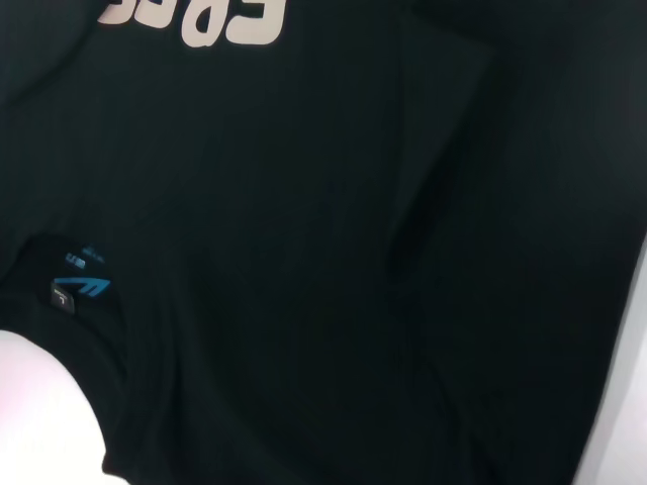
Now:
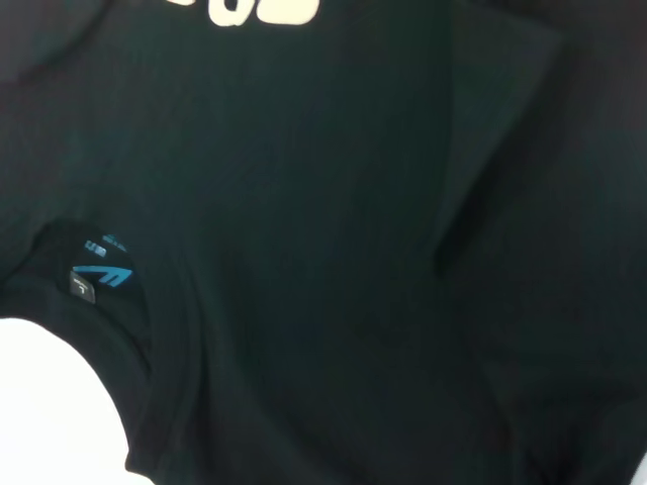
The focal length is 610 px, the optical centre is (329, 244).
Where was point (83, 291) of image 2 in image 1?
[63, 302]
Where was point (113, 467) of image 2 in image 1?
[90, 468]
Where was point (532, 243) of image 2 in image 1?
[475, 241]
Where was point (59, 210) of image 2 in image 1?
[41, 225]
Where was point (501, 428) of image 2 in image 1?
[450, 417]
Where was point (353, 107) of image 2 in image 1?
[314, 120]
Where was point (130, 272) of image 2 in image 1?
[108, 282]
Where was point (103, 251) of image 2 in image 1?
[83, 263]
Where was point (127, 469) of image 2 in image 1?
[104, 471]
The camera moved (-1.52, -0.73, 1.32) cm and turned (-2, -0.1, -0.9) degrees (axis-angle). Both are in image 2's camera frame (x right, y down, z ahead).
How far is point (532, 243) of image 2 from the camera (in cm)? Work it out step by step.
Same point in image 1: (475, 241)
Lens distortion: small
With the camera's turn undone = (475, 241) rotated by (2, 0.1, 0.9) degrees = (476, 222)
Disparity in x = 476 - 532 = -56 px
Pixels from centre = 476 - 329 = 147 px
Depth = (focal length · move right - pixels from centre · move ahead) / disparity = (610 · (-1.52) - 147 · 1.32) / (-56) = (-927.2 - 194.04) / (-56) = -1121.24 / (-56) = 20.0 cm
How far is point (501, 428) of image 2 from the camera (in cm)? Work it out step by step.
Same point in image 1: (450, 417)
Lens distortion: small
With the camera's turn undone = (450, 417) rotated by (2, 0.1, 0.9) degrees = (447, 396)
Disparity in x = 447 - 501 = -54 px
Pixels from centre = 447 - 329 = 118 px
Depth = (focal length · move right - pixels from centre · move ahead) / disparity = (610 · (-1.52) - 118 · 1.32) / (-54) = (-927.2 - 155.76) / (-54) = -1082.96 / (-54) = 20.1 cm
